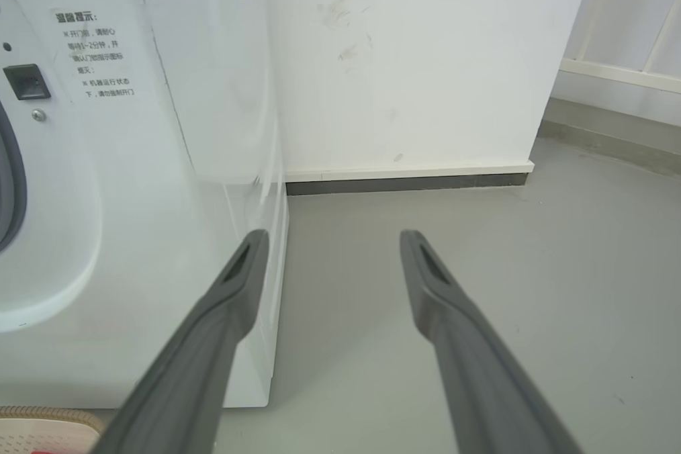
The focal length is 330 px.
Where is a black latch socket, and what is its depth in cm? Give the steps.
Pixel: (26, 82)
Edges: (19, 65), (34, 98)
Span in the image = √((34 − 19)² + (98 − 65)²) = 36 px
Physical span ≈ 2.2 cm
Depth = focal length × physical span / span in the image = 330 × 2.2 / 36 = 20.2 cm
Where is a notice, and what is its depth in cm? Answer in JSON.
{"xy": [95, 52], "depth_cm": 18.8}
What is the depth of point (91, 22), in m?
0.179
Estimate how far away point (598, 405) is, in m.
0.481
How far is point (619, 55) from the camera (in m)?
1.183
